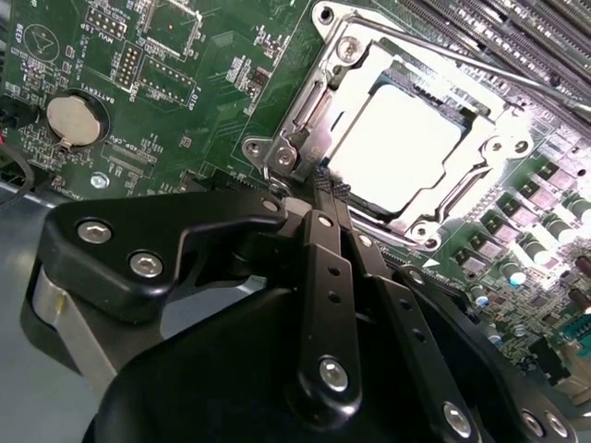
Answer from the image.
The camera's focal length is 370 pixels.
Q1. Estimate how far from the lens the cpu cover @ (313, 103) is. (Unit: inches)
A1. 5.3 in

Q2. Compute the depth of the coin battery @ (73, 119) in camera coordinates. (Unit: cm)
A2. 14.0 cm

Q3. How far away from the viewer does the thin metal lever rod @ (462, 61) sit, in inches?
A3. 5.1 in

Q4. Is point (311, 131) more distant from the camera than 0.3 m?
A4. No

